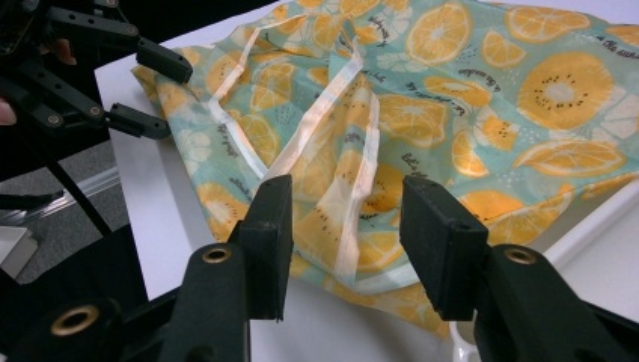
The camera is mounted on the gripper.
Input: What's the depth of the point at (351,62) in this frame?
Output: About 163 mm from the camera.
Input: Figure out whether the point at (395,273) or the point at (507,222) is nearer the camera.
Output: I'd say the point at (395,273).
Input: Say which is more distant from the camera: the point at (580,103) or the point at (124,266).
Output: The point at (124,266) is the more distant one.
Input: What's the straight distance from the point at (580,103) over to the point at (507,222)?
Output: Somewhere around 93 mm.
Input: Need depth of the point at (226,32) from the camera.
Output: Roughly 377 mm from the viewpoint.
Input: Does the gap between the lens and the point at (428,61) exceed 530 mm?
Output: No.
